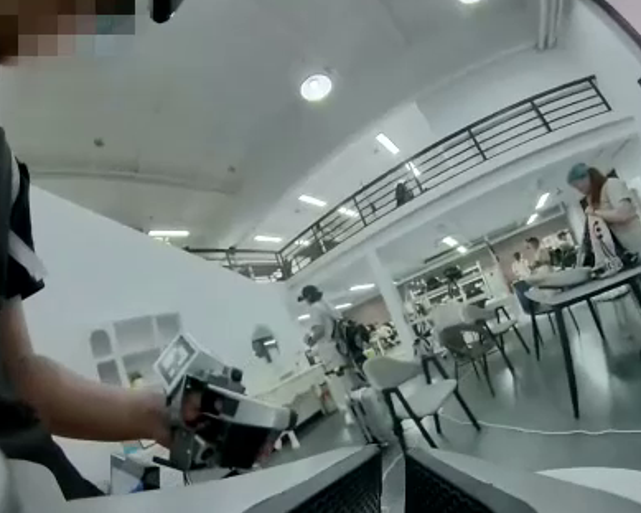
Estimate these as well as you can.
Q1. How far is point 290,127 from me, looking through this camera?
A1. 5.25 m

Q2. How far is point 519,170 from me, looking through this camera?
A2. 3.01 m

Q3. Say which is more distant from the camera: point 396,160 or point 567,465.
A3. point 396,160

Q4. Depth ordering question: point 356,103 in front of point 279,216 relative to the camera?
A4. yes

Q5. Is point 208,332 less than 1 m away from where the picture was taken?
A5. no

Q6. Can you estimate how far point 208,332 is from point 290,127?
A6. 4.27 m

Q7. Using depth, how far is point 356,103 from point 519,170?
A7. 3.12 m

